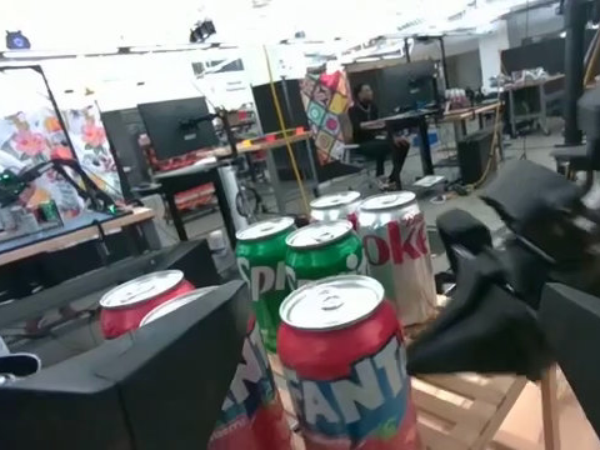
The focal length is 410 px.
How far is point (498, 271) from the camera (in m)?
0.247
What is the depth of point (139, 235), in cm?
273.5
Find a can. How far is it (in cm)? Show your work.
Location: (338, 364)
Edges: (286, 378), (405, 358)
Apparent size = √((405 − 286)² + (378 − 358)²) = 121 px
Actual size ≈ 5.4 cm
Distance from the camera = focal length × actual size / apparent size = 410 × 5.4 / 121 = 18.3 cm
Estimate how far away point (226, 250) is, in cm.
375.5
